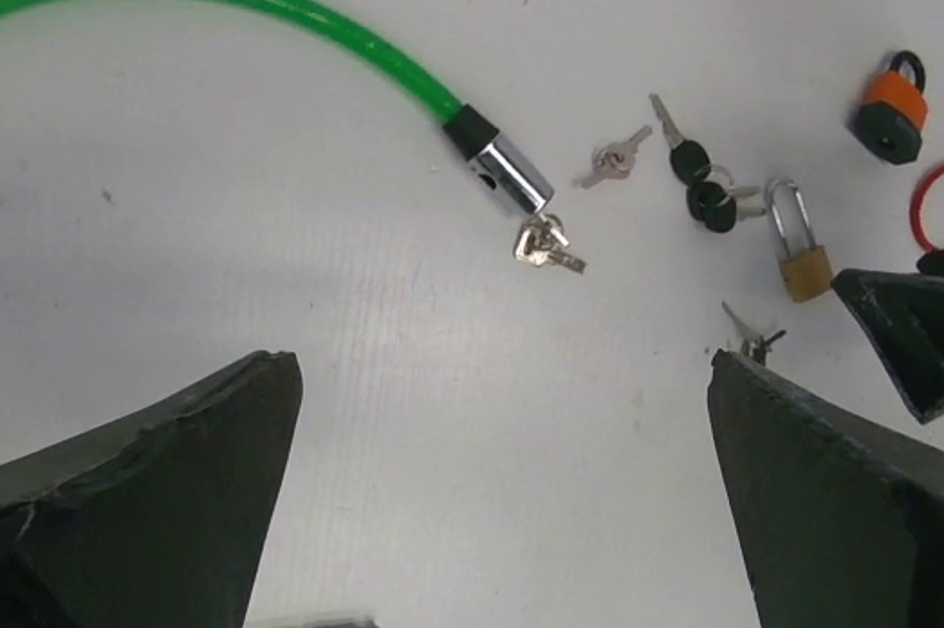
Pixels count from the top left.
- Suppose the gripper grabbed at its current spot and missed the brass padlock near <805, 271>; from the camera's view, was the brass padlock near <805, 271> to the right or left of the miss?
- Right.
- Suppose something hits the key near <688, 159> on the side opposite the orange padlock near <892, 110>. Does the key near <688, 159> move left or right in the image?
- Right.
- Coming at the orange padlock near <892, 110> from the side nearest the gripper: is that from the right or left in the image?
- Left.
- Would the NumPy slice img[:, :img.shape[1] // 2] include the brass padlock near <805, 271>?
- No.
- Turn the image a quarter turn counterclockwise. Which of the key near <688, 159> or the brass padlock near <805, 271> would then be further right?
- The brass padlock.
